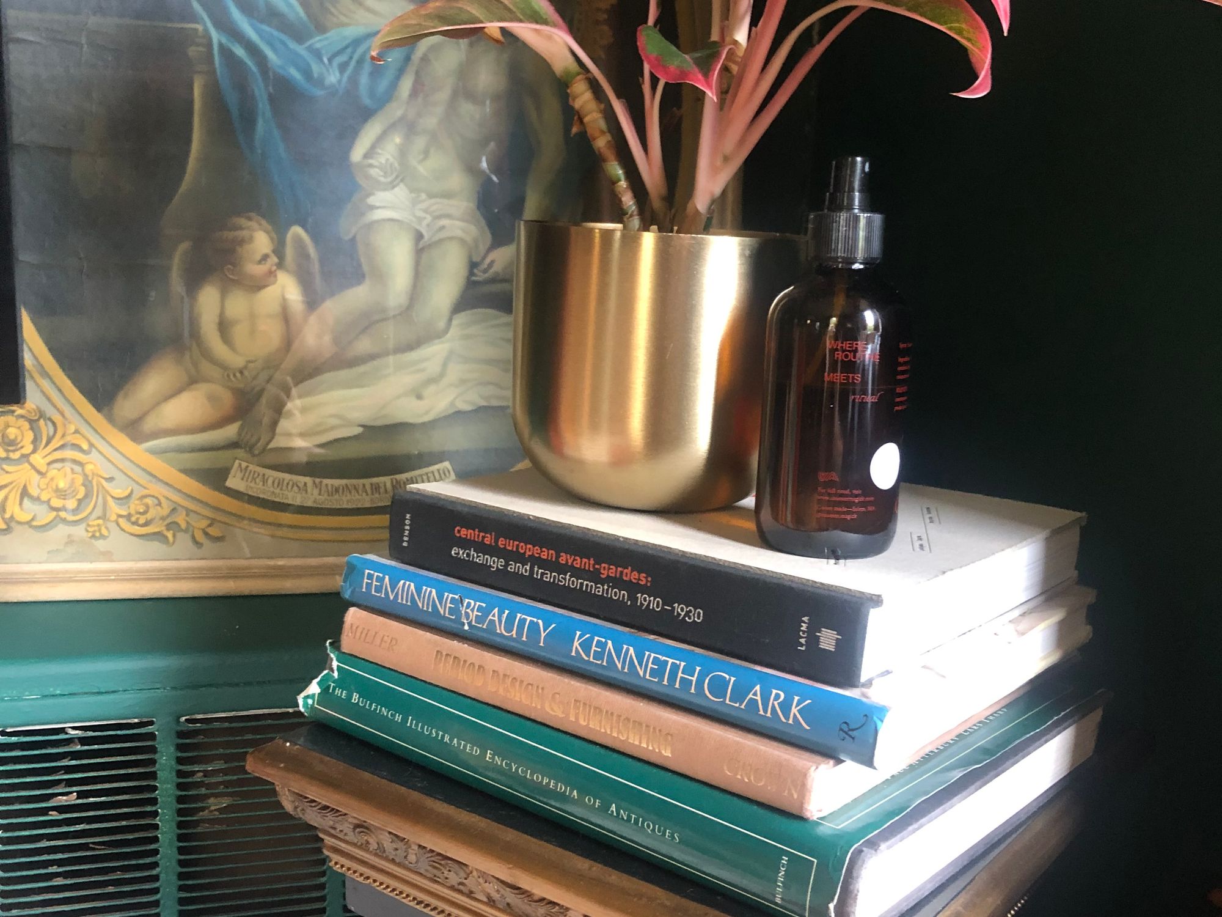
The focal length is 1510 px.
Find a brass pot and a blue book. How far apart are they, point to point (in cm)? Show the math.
Brass pot: pixel (644, 360), depth ≈ 67.7 cm
Blue book: pixel (688, 664), depth ≈ 62.8 cm
Gap in the image plane ≈ 13.0 cm
Depth gap = 67.7 - 62.8 = 4.9 cm
Distance = √(gap in the image plane² + depth gap²) = √(13.0² + 4.9²) = 13.9 cm
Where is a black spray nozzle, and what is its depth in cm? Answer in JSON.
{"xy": [847, 217], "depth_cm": 63.0}
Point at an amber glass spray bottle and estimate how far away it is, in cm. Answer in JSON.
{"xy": [836, 387], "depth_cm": 63.0}
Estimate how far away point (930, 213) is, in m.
0.821
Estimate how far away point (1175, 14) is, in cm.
70.5
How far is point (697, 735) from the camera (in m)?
0.620
